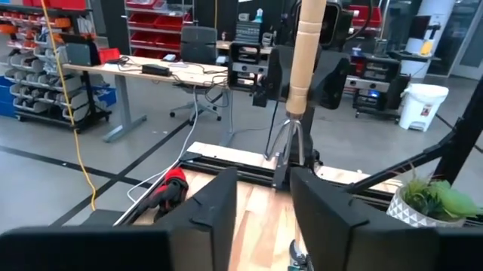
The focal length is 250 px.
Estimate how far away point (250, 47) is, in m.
0.278
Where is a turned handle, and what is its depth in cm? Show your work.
Location: (307, 52)
Edge pixels: (294, 55), (315, 58)
Span in pixels = √((315 - 294)² + (58 - 55)²) = 21 px
Real span ≈ 1.6 cm
Distance = focal length × real span / span in pixels = 250 × 1.6 / 21 = 19.0 cm
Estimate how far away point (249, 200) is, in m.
0.694
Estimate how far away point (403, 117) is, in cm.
348.2
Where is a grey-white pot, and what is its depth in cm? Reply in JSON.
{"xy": [401, 211], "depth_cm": 53.9}
